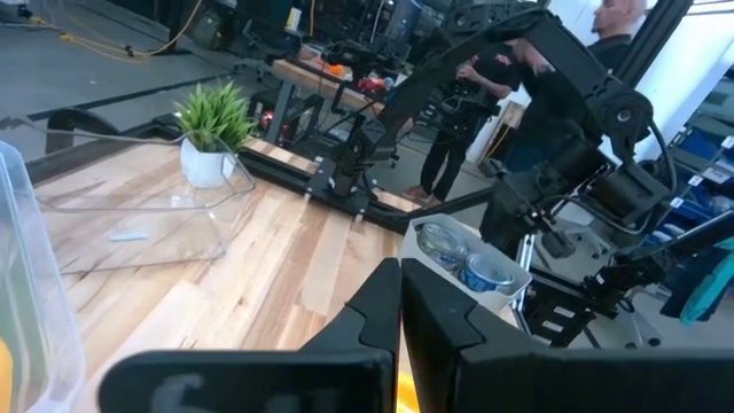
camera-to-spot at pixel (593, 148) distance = 472 mm
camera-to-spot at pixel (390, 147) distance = 679 mm
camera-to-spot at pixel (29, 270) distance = 195 mm
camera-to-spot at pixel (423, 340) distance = 80 mm
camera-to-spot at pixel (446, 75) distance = 587 mm
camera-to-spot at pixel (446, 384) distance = 66 mm
